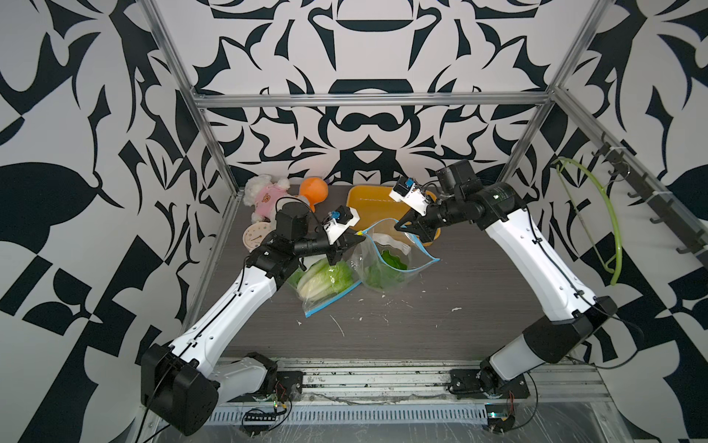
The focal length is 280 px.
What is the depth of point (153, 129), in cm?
78.2
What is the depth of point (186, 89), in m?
0.909
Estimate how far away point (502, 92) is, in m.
0.966
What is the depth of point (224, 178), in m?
1.180
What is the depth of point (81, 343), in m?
0.553
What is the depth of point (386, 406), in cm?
72.5
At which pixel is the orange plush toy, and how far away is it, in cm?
(315, 189), 112.2 cm
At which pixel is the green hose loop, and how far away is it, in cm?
(617, 259), 67.5 cm
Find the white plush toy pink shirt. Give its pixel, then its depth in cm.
(263, 193), 108.6 cm
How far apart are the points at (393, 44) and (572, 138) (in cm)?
62.9
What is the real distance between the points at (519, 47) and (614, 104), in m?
0.308
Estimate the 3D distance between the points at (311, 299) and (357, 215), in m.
0.357
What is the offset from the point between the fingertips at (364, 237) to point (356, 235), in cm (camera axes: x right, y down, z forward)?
-2.0, -0.7, -2.7
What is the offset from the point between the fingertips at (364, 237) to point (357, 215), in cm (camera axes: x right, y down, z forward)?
-2.0, -5.4, -8.9
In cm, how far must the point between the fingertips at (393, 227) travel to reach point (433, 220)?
12.3
